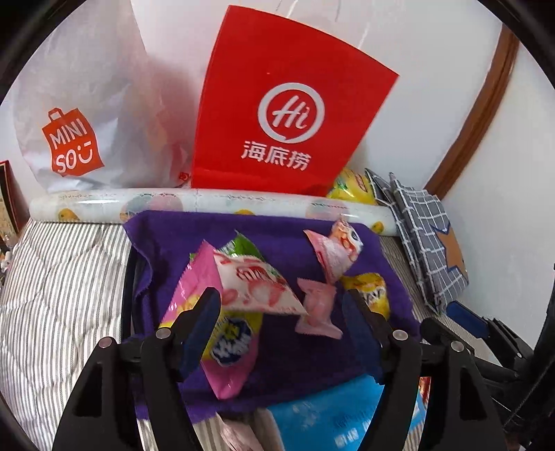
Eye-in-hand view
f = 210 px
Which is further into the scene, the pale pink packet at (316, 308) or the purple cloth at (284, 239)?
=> The purple cloth
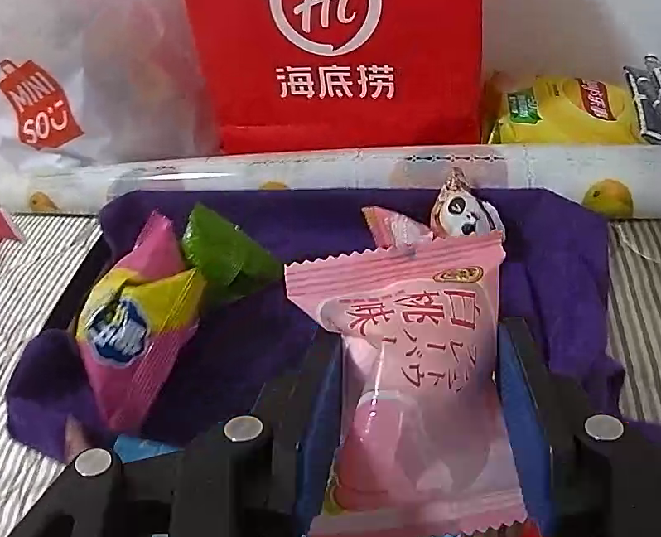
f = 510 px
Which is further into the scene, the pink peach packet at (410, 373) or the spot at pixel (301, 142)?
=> The spot at pixel (301, 142)
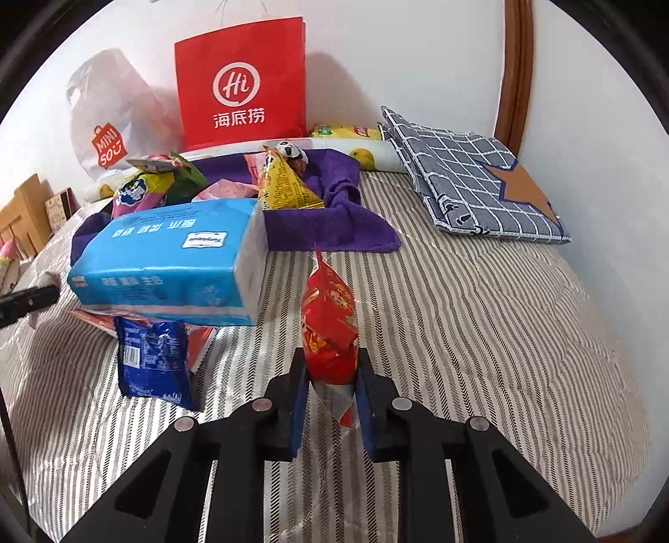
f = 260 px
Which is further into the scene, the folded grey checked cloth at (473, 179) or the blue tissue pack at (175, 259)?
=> The folded grey checked cloth
